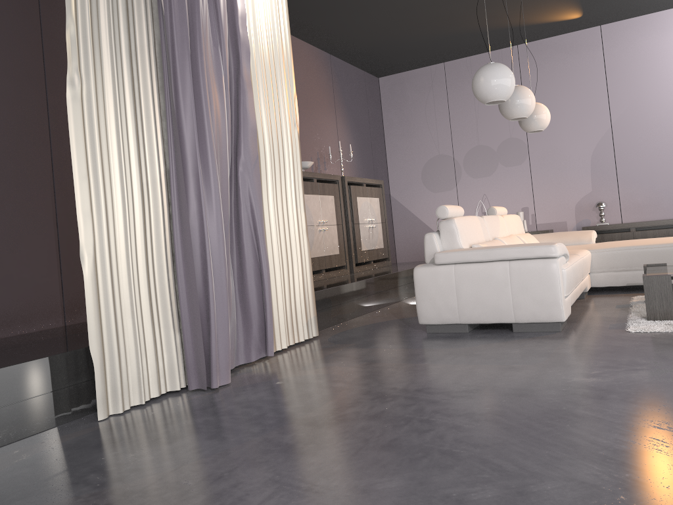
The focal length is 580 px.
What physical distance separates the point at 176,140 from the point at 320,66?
4489 mm

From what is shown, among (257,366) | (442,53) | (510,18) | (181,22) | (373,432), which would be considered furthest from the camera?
(442,53)

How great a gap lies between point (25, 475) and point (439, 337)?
8.00 ft

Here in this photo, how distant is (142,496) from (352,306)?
133 inches

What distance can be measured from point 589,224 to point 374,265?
2770 millimetres

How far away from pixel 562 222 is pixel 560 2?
105 inches

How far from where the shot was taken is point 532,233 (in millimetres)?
7199

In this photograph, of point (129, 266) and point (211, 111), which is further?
point (211, 111)

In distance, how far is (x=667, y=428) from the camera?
179cm

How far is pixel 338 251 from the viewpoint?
6098mm

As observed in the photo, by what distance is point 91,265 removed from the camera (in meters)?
2.52

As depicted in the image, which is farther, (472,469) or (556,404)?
(556,404)

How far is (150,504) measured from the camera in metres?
1.60

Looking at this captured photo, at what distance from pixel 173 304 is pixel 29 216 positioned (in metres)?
1.29

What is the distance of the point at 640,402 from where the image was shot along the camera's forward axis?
2.07 meters

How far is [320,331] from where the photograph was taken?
173 inches

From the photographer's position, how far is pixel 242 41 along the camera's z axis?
340cm

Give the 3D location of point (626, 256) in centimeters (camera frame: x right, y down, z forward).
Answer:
(244, 28, 491)

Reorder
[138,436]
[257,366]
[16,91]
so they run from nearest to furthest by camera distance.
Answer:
[138,436] → [257,366] → [16,91]

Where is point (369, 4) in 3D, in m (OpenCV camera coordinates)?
(0.33, -2.20, 5.84)

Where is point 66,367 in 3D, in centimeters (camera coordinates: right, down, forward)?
(-118, 63, 254)

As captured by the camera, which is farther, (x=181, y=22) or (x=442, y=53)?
(x=442, y=53)

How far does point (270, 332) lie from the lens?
330 cm
